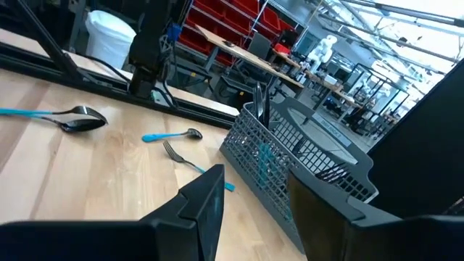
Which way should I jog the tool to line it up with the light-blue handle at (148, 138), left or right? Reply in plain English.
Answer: Going by the photo, left.
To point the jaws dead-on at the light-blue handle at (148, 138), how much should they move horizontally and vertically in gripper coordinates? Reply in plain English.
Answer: Move the gripper 184 millimeters left and 127 millimeters down.
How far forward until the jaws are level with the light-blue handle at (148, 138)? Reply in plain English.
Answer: 349 millimeters or so.
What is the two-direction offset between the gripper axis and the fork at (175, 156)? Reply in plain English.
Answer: The alignment correction needed for the fork at (175, 156) in the end effector's frame is 129 millimeters left and 160 millimeters down.
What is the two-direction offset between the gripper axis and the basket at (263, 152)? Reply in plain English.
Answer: Aligning the claw with the basket at (263, 152) in the tool frame takes 53 millimeters right and 164 millimeters down.
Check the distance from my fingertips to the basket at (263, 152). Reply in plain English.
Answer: Estimated at 399 millimeters.
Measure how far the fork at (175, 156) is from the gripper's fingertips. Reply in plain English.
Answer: Roughly 391 millimeters.
